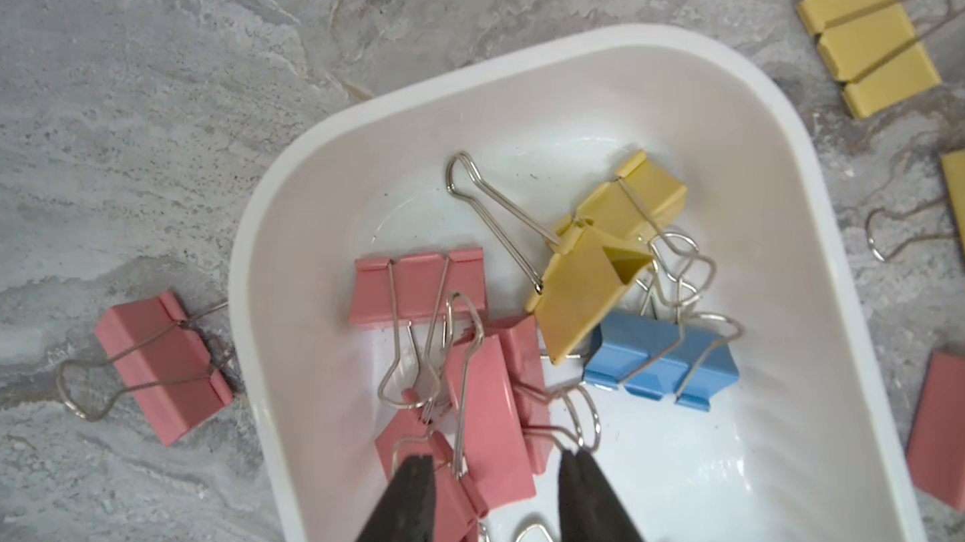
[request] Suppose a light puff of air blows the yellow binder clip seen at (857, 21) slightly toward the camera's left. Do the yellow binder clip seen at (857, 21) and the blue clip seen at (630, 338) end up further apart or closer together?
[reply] closer together
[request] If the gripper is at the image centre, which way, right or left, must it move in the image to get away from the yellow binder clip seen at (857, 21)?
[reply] left
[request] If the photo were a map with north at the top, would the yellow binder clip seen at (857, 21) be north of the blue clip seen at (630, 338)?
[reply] yes
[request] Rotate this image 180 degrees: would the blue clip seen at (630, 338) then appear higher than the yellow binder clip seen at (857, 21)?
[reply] yes
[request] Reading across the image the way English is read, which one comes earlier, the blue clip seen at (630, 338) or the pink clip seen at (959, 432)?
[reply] the blue clip
